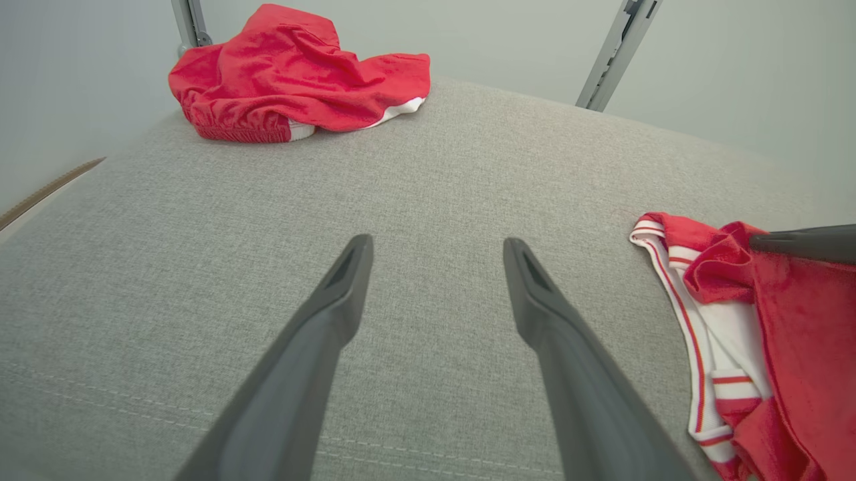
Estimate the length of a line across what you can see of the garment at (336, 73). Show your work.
True size ≈ 27.0 cm
Opposite edges: (170, 73), (429, 73)
Apparent size = 429 - 170 = 259 px
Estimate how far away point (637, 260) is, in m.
0.247
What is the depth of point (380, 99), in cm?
31.5
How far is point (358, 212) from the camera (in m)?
0.239
